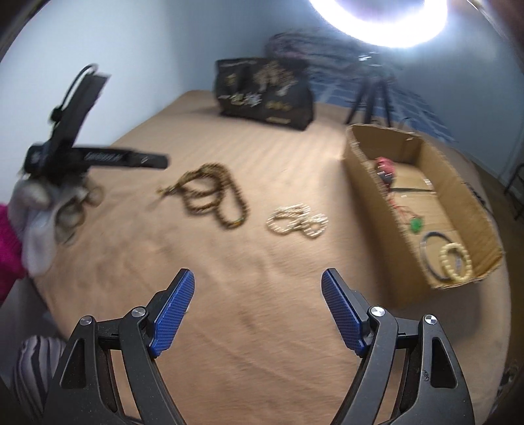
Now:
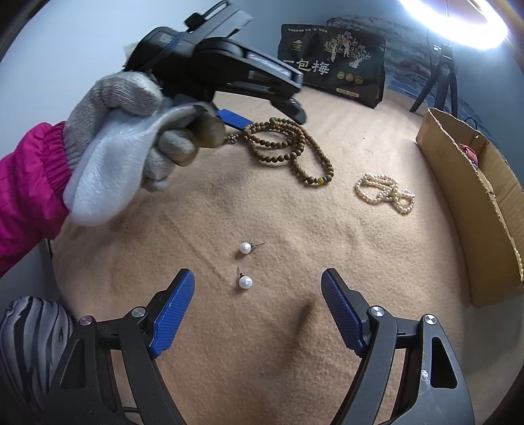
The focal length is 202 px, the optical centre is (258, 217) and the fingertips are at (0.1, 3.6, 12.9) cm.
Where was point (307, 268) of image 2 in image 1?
[226, 294]
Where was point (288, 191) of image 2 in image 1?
[212, 234]
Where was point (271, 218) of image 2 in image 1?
[199, 258]
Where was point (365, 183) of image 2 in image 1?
[277, 217]
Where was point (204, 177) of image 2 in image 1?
[151, 228]
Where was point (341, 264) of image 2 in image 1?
[253, 288]
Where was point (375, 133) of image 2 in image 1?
[298, 160]
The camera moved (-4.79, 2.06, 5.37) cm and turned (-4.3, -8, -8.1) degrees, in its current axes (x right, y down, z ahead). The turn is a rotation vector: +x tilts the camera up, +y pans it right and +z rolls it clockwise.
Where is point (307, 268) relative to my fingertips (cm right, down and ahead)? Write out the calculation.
Same point in image 1: (226, 294)
Lens distortion: too large to triangulate
Depth ≈ 13.4 cm
Right of the camera ≈ 3.4 cm
Down from the camera ≈ 3.6 cm
Offset = (right, down, depth) - fingertips = (3.4, 3.6, 13.4) - (0.1, 3.6, 12.9) = (3.3, 0.0, 0.5) cm
Would the fingertips close on that exact spot? maybe
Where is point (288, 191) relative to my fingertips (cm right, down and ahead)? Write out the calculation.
Same point in image 1: (212, 234)
Lens distortion: small
Corrected for the turn = (212, 234) rotated by (4.3, 8, 8.1) degrees = (240, 214)
Disparity in x = 240 - 288 = -48 px
Pixels from centre = 240 - 258 = -18 px
Depth = (focal length * move right - pixels from centre * move ahead) / disparity = (202 * (-4.79) - (-18) * 5.37) / (-48) = (-967.58 - (-96.66)) / (-48) = -870.92 / (-48) = 18.1 cm
Right of the camera = (x - centre x) * depth / focal length = (288 - 258) * 18.1 / 202 = 2.7 cm
Down from the camera = (y - centre y) * depth / focal length = (191 - 217) * 18.1 / 202 = -2.3 cm
Offset = (right, down, depth) - fingertips = (2.7, -2.3, 18.1) - (0.1, 3.6, 12.9) = (2.6, -5.9, 5.2) cm
Would the fingertips close on that exact spot? no
